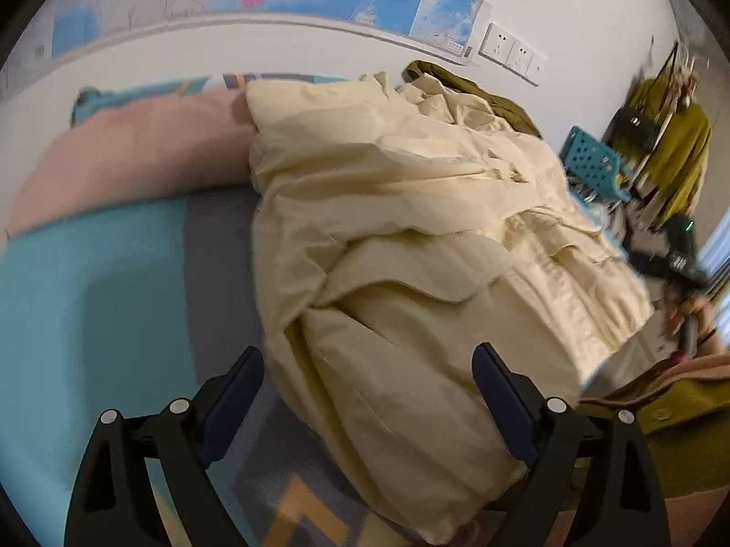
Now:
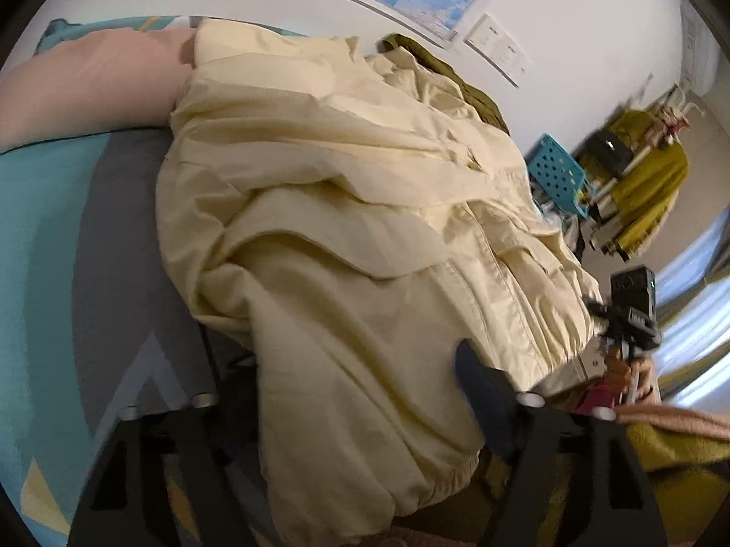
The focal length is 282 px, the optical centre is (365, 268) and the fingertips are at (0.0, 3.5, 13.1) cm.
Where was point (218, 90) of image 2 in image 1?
[296, 154]
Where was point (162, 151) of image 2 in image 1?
[248, 209]
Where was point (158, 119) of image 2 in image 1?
[233, 179]
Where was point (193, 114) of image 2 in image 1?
[273, 173]
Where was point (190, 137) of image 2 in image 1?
[284, 198]
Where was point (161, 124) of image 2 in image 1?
[235, 183]
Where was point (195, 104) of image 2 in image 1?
[279, 168]
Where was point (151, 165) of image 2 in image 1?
[241, 222]
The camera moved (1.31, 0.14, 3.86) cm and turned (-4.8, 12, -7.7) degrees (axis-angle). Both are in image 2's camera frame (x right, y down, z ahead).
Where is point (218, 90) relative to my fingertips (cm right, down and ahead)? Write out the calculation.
Same point in image 1: (296, 154)
Lens distortion: too large to triangulate
Depth ≈ 11.7 cm
Right of the camera ≈ -8.1 cm
Down from the camera ≈ -9.9 cm
Offset = (right, down, depth) - fingertips = (-8.1, -9.9, 11.7) - (0.0, 3.5, 13.1) = (-8.1, -13.4, -1.4) cm
If I closed now, would that point be between the fingertips? no
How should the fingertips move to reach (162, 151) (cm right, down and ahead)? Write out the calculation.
Same point in image 1: (248, 209)
Lens distortion: too large to triangulate
Depth ≈ 15.4 cm
Right of the camera ≈ -14.9 cm
Down from the camera ≈ -8.6 cm
Offset = (right, down, depth) - fingertips = (-14.9, -8.6, 15.4) - (0.0, 3.5, 13.1) = (-14.9, -12.1, 2.3) cm
If I closed now, would that point be between the fingertips? no
